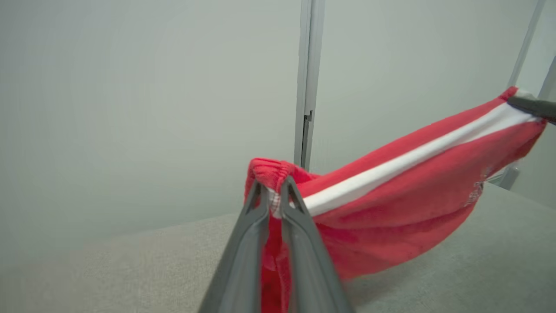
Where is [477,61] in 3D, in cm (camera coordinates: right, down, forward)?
(79.1, -41.9, 79.9)

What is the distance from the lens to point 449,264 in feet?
0.983

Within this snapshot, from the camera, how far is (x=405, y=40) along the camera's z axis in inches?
26.45

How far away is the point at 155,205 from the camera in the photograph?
61.2 centimetres

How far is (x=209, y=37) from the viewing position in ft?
1.627

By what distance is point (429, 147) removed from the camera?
141mm

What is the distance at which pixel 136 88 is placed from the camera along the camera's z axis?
48.6 centimetres

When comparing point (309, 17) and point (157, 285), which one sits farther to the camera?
point (309, 17)

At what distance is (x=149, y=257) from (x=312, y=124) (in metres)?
0.569

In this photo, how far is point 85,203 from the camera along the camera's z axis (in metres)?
0.543

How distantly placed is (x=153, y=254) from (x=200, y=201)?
35.4 cm

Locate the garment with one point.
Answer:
[391,204]

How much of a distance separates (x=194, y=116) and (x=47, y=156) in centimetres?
35.0

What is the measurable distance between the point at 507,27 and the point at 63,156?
155.0cm

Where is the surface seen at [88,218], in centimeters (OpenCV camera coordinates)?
(-51.6, 14.0, 55.9)

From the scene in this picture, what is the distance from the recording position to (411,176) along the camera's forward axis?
139 mm

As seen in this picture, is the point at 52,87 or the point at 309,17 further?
the point at 309,17
